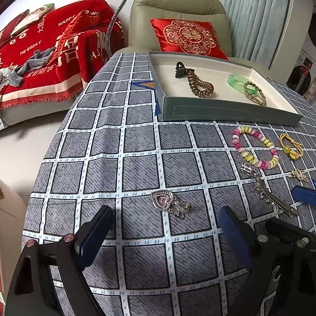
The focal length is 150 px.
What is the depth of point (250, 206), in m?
0.127
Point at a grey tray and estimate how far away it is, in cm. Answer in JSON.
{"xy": [225, 110], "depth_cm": 17.4}
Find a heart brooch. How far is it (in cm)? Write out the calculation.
Pixel: (167, 203)
Edge pixels: (152, 192), (185, 214)
Apparent size = sqrt((185 - 152)**2 + (214 - 192)**2) = 40 px
Actual size ~ 3.4 cm
Depth = focal length * actual size / apparent size = 150 * 3.4 / 40 = 12.8 cm
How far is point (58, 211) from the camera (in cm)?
10.9
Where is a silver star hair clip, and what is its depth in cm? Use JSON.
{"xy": [271, 194], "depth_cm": 13.4}
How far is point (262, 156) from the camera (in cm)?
16.4
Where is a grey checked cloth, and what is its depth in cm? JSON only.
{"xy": [140, 158], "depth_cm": 14.8}
